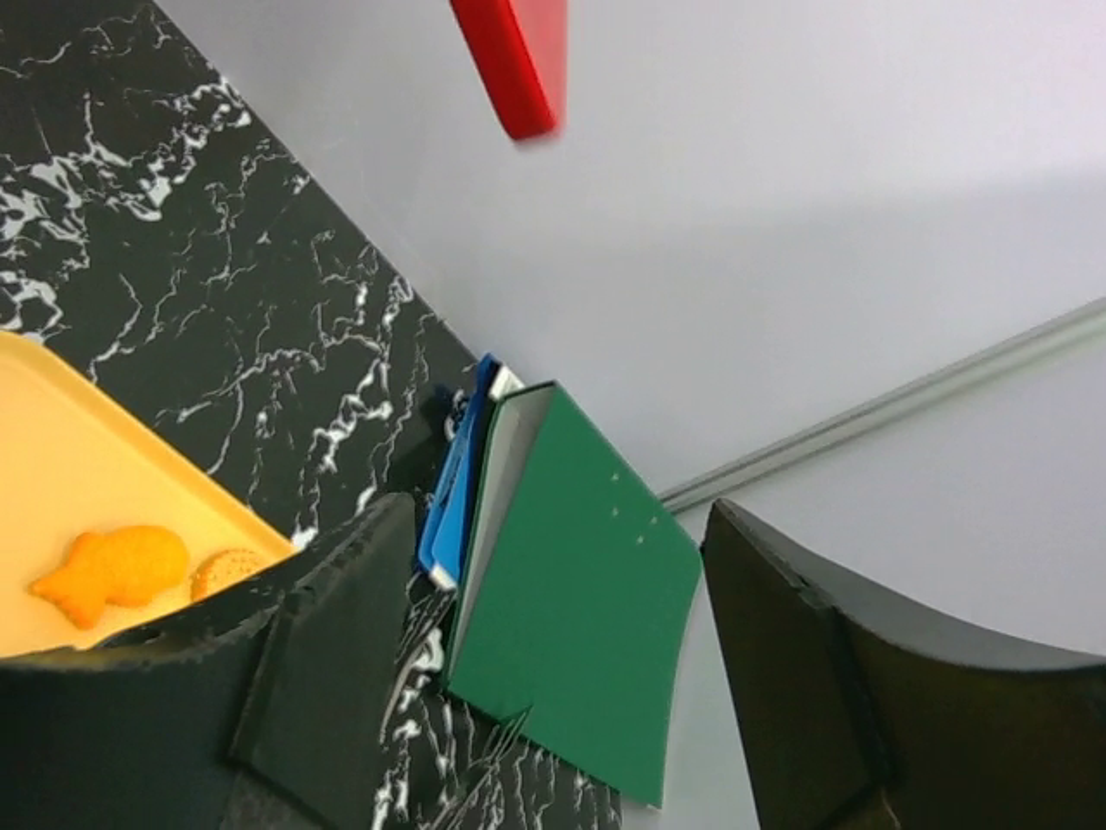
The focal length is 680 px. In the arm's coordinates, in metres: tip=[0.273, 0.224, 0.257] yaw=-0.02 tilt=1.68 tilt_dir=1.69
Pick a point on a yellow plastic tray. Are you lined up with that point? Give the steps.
Yellow plastic tray: pixel (82, 467)
Going straight down, the gripper lands at: (5, 790)
Gap right in the picture ≈ -0.047 m, ignoring height (the point only appears right of the landing spot because of the viewpoint)
Gap up in the picture ≈ 0.126 m
Picture right, in the arm's axes = (cos(yaw), sin(yaw)) = (cos(-0.02), sin(-0.02)) = (1.000, -0.020)
Picture up, in the arm's axes = (-sin(yaw), cos(yaw)) = (0.020, 1.000)
Move = gap right · picture right + gap up · picture up = -0.047 · (1.000, -0.020) + 0.126 · (0.020, 1.000) = (-0.044, 0.127) m
New position = tip + move = (0.273, 0.224) + (-0.044, 0.127) = (0.229, 0.351) m
Length of the move = √((-0.044)² + 0.127²) = 0.134 m
Lined up (within 0.02 m)? 0.134 ≥ 0.02, so no
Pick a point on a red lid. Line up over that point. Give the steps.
Red lid: pixel (515, 38)
Going straight down, the gripper lands at: (5, 790)
Gap right in the picture ≈ -0.069 m, ignoring height (the point only appears right of the landing spot because of the viewpoint)
Gap up in the picture ≈ 0.078 m
Picture right, in the arm's axes = (cos(yaw), sin(yaw)) = (cos(-0.02), sin(-0.02)) = (1.000, -0.020)
Picture up, in the arm's axes = (-sin(yaw), cos(yaw)) = (0.020, 1.000)
Move = gap right · picture right + gap up · picture up = -0.069 · (1.000, -0.020) + 0.078 · (0.020, 1.000) = (-0.067, 0.079) m
New position = tip + move = (0.273, 0.224) + (-0.067, 0.079) = (0.206, 0.303) m
Length of the move = √((-0.067)² + 0.079²) = 0.104 m
Already lined up (within 0.02 m)? 0.104 ≥ 0.02, so no
